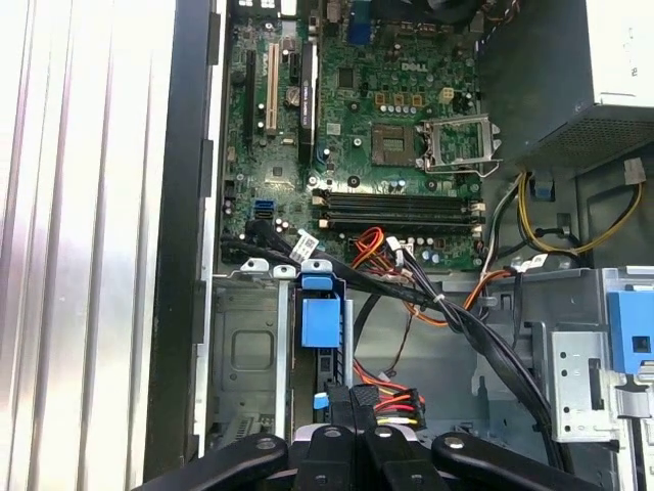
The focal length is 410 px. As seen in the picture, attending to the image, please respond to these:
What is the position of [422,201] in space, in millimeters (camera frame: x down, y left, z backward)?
(-46, -92, -379)

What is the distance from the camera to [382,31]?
40.1cm

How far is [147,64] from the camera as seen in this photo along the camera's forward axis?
40.0 centimetres

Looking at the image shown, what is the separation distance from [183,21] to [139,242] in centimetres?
21.7

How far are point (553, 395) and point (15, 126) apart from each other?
490 millimetres

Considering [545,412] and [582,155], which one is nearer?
[545,412]

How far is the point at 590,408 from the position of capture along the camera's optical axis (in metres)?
0.227

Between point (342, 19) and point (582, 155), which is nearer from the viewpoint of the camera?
point (582, 155)

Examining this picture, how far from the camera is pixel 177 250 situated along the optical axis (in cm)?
20.5

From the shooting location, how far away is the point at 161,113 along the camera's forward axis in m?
0.395

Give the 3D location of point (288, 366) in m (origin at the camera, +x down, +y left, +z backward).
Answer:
(0.065, 0.020, -0.225)

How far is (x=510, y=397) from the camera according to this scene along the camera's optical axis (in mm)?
329

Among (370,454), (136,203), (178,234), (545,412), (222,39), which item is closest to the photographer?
(370,454)

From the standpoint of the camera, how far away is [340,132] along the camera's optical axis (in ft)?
1.275

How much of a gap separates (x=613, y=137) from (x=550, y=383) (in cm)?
20.2

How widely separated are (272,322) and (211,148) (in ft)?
0.639

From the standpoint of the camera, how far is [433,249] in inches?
14.88

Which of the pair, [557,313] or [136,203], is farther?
[136,203]

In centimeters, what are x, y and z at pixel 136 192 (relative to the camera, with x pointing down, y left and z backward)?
(-5.4, 17.8, -38.3)

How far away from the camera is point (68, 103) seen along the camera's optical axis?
1.268ft

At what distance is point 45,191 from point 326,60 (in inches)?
11.59

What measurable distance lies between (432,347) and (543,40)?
27.5 cm

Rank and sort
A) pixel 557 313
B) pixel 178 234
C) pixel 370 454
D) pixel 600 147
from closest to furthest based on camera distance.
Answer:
pixel 370 454
pixel 178 234
pixel 557 313
pixel 600 147
